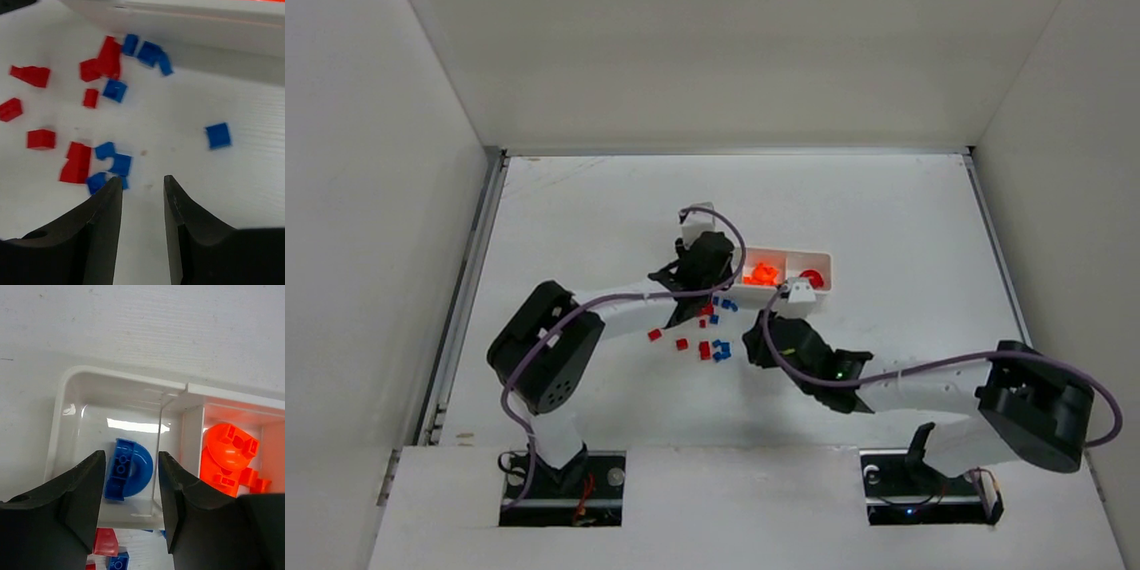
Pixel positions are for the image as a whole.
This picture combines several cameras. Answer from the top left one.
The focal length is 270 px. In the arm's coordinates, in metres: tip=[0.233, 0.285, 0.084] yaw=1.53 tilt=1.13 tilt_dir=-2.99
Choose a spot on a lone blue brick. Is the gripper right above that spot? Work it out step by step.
Lone blue brick: at (218, 135)
Going straight down, the gripper lands at: (176, 188)
Offset right in the picture ≈ 0.035 m
Offset up in the picture ≈ 0.035 m
Picture right, in the arm's axes = (cos(yaw), sin(yaw)) = (cos(1.53), sin(1.53)) = (0.041, 0.999)
Picture up, in the arm's axes = (-sin(yaw), cos(yaw)) = (-0.999, 0.041)
Move = offset right * picture right + offset up * picture up = 0.035 * (0.041, 0.999) + 0.035 * (-0.999, 0.041) = (-0.034, 0.036) m
Goal = tip + move = (0.233, 0.285) + (-0.034, 0.036) = (0.199, 0.321) m
Distance to move = sqrt((-0.034)^2 + 0.036^2) = 0.050 m
Lined up (within 0.02 m)? 0.050 >= 0.02, so no
